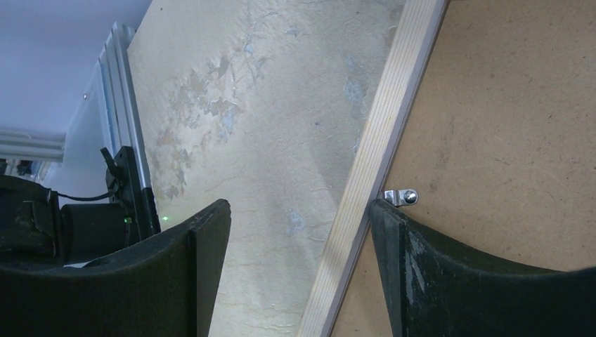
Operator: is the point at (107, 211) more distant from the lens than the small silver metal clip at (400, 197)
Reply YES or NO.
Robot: YES.
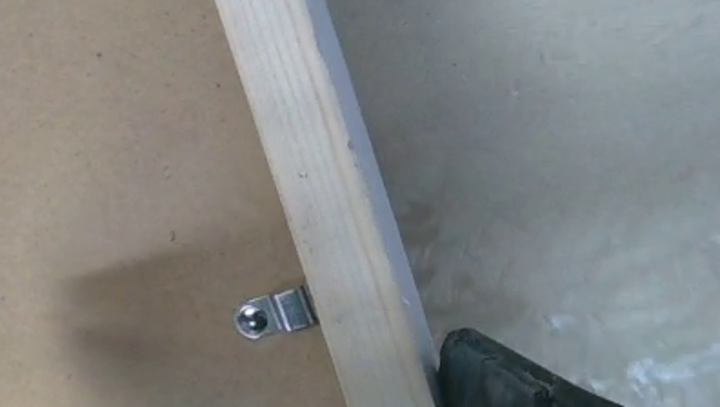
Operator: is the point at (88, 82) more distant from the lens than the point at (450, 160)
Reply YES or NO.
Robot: NO.
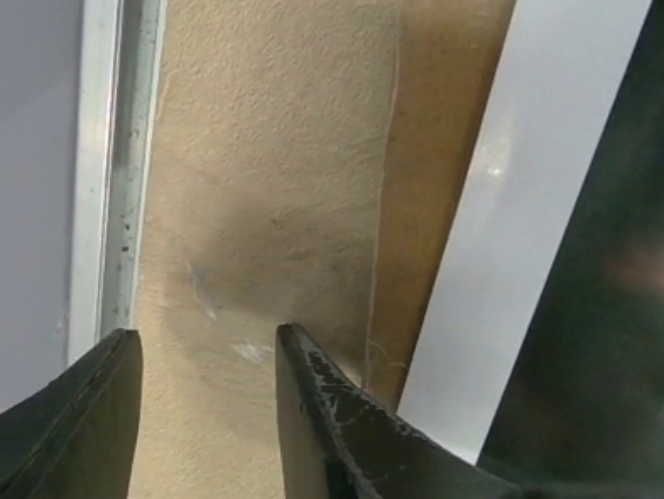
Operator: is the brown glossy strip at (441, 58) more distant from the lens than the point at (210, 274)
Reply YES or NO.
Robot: NO.
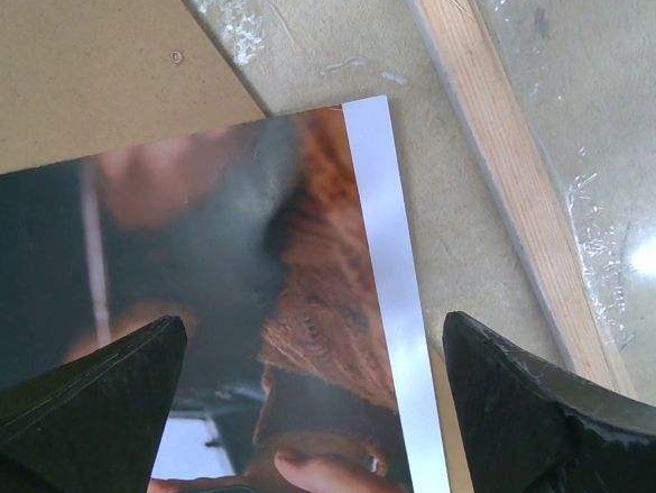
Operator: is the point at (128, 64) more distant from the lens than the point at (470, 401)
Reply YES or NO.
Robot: YES.
